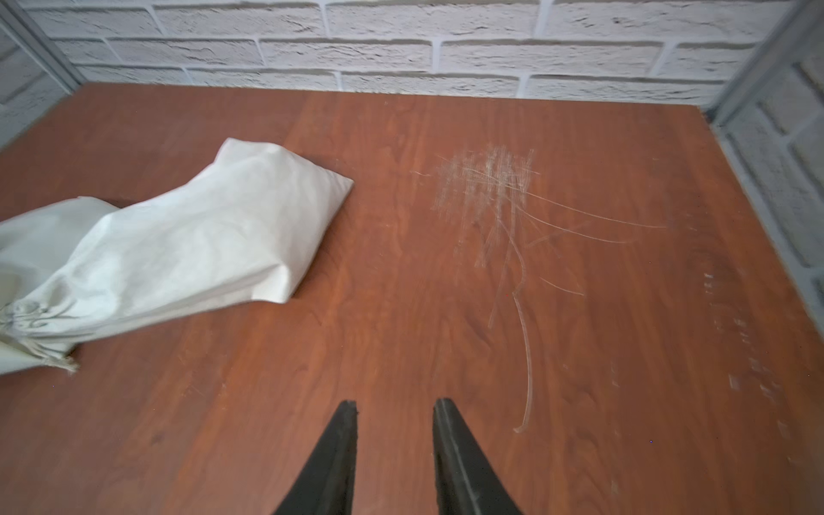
1. Is the gripper going to be short of the soil bag located at (201, 241) even after moving 13cm in the direction it points? Reply YES or NO.
YES
2. Which direction, left or right, aligns the end effector with the soil bag located at (201, 241)?
left
